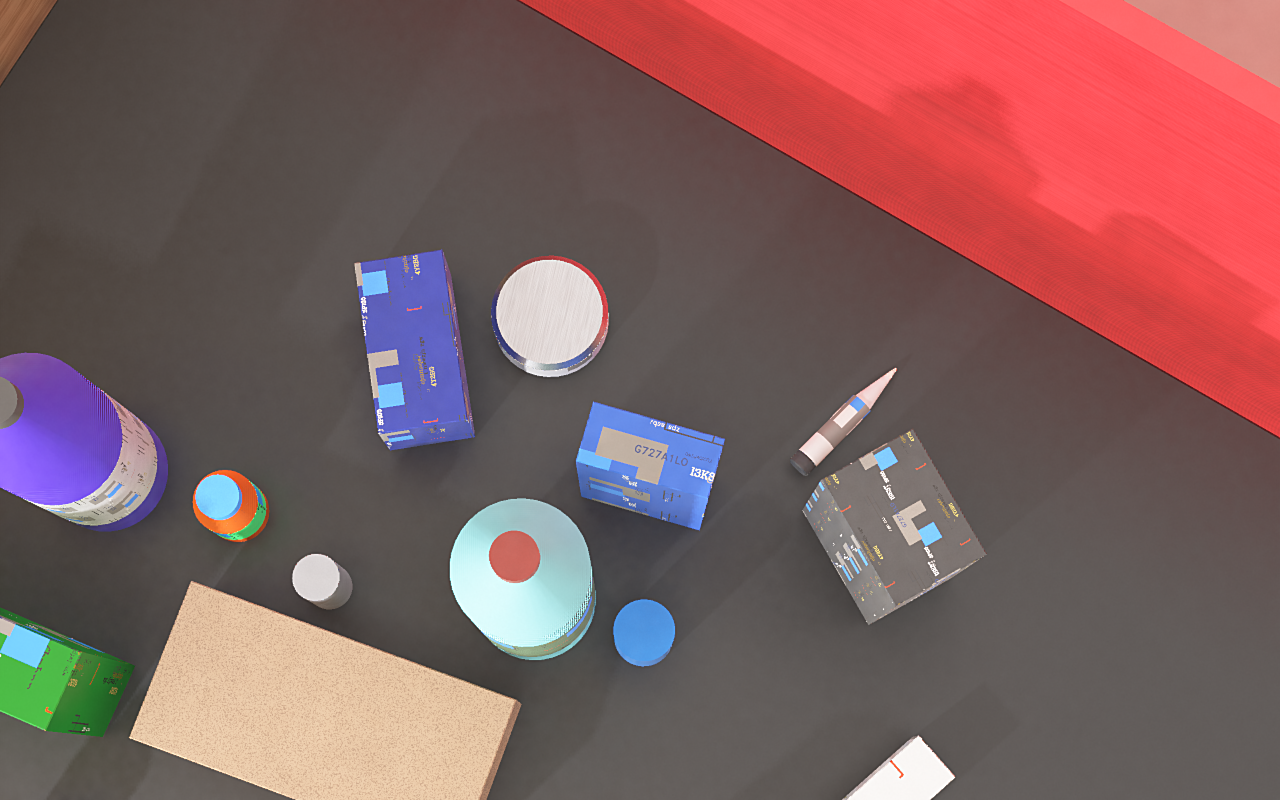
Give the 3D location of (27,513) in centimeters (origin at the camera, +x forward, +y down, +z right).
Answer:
(168.2, 8.3, -44.5)

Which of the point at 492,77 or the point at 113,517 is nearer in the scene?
the point at 113,517

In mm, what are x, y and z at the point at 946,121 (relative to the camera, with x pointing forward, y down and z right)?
(1711, -206, 227)

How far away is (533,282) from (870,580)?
0.34 meters

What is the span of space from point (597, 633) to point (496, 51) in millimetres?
444

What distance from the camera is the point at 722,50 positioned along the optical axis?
1850 mm

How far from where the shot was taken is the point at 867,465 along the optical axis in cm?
152.0

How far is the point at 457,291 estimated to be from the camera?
5.613 ft

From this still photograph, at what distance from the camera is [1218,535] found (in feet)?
5.52

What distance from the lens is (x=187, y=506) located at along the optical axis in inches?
66.27

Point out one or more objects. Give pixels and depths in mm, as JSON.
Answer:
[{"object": "marker", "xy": [838, 426], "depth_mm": 1678}, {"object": "bottle", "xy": [230, 506], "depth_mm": 1593}]

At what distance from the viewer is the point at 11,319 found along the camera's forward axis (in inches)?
67.16

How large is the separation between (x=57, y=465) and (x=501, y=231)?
1.359ft

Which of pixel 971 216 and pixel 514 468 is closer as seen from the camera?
pixel 514 468

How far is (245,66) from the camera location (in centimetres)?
173.9

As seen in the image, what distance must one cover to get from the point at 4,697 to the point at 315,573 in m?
0.23

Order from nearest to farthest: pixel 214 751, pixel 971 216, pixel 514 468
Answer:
pixel 214 751 → pixel 514 468 → pixel 971 216

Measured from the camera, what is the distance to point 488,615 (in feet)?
4.67
